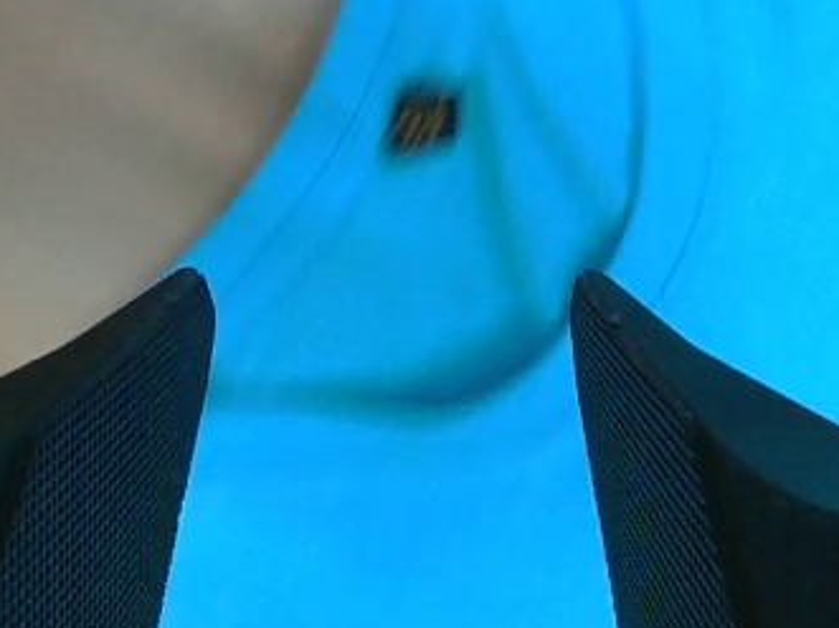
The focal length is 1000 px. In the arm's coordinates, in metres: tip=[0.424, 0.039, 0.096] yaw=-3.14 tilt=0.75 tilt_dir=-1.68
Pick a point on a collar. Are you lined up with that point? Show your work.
Collar: at (485, 213)
Spot straight below the gripper: (364, 205)
Error right in the image ≈ 0.028 m
Error up in the image ≈ -0.003 m
Image right, in the arm's axes = (cos(yaw), sin(yaw)) = (cos(-3.14), sin(-3.14)) = (-1.000, -0.002)
Image up, in the arm's axes = (-sin(yaw), cos(yaw)) = (0.002, -1.000)
Move = error right × image right + error up × image up = 0.028 × (-1.000, -0.002) + (-0.003) × (0.002, -1.000) = (-0.028, 0.003) m
Target = tip + move = (0.424, 0.039) + (-0.028, 0.003) = (0.396, 0.042) m
Distance to move = √((-0.028)² + 0.003²) = 0.028 m
Lined up (within 0.02 m)? 0.028 ≥ 0.02, so no
